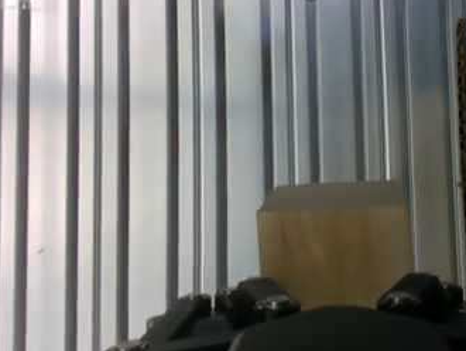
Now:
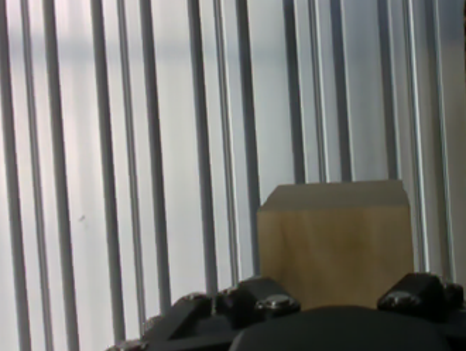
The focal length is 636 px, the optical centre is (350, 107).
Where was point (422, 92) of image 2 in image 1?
[392, 136]
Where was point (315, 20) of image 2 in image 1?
[291, 62]
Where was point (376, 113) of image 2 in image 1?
[347, 155]
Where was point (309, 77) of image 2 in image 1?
[283, 117]
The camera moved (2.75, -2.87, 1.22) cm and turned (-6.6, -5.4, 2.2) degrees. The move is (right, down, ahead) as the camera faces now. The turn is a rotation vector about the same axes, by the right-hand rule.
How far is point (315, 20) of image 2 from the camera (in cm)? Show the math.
In image 1: (291, 62)
Lens distortion: small
With the camera's turn undone = (291, 62) rotated by (6.6, 5.4, -2.2) degrees = (348, -11)
Parallax in x = 348 - 315 = 33 px
Pixels from centre = 348 - 350 = -2 px
Depth = (focal length · move right - pixels from centre · move ahead) / parallax = (636 · 2.75 - (-2) · 1.22) / 33 = (1749 - (-2.44)) / 33 = 1751.44 / 33 = 53.1 cm
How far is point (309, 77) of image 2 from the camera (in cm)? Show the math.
In image 1: (283, 117)
Lens distortion: small
With the camera's turn undone = (283, 117) rotated by (6.6, 5.4, -2.2) degrees = (342, 45)
Parallax in x = 342 - 309 = 33 px
Pixels from centre = 342 - 350 = -8 px
Depth = (focal length · move right - pixels from centre · move ahead) / parallax = (636 · 2.75 - (-8) · 1.22) / 33 = (1749 - (-9.76)) / 33 = 1758.76 / 33 = 53.3 cm
